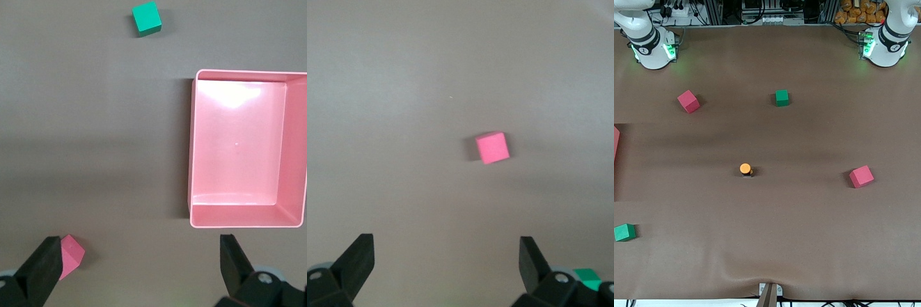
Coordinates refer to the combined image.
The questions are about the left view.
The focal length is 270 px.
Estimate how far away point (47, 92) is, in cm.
60.3
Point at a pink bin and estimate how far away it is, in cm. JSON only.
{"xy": [248, 217], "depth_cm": 59.7}
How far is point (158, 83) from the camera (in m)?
0.609
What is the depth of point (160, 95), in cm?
61.3
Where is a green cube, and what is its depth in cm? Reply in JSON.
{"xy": [146, 18], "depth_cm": 54.3}
